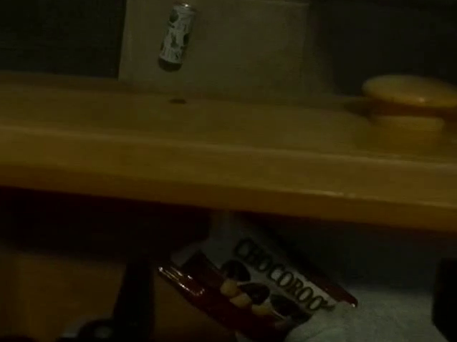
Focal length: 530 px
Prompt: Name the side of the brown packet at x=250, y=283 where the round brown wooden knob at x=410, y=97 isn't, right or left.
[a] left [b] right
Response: a

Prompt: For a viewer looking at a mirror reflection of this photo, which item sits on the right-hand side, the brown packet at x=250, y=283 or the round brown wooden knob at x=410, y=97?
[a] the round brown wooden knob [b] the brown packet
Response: b

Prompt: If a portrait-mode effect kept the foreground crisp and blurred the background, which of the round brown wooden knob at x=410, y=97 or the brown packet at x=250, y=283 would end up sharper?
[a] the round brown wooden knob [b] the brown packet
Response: a

